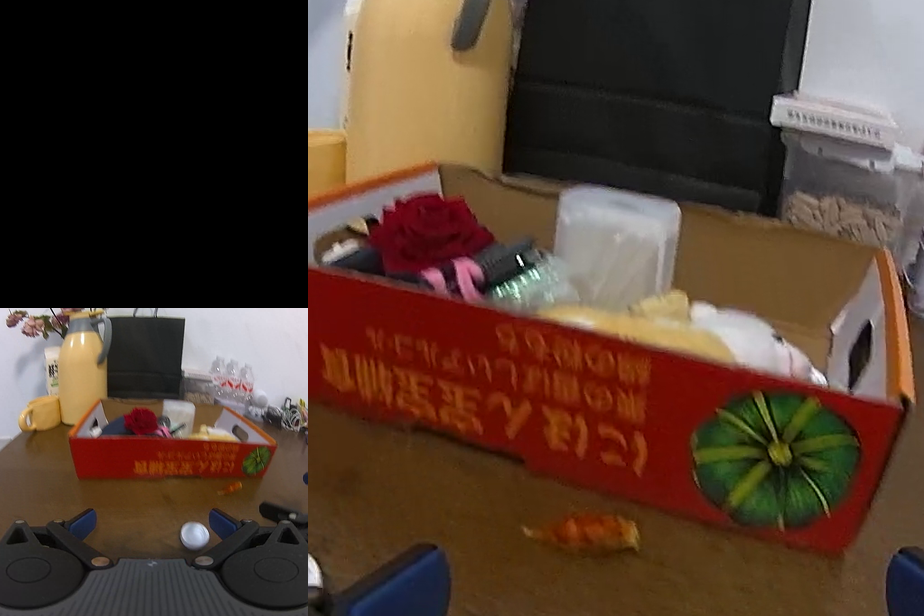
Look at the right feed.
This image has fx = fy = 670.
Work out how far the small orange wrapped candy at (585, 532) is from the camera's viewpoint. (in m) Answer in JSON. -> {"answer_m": 0.219}
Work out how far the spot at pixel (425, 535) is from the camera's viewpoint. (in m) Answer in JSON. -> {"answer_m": 0.223}
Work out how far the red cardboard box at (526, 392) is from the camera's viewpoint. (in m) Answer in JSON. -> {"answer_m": 0.248}
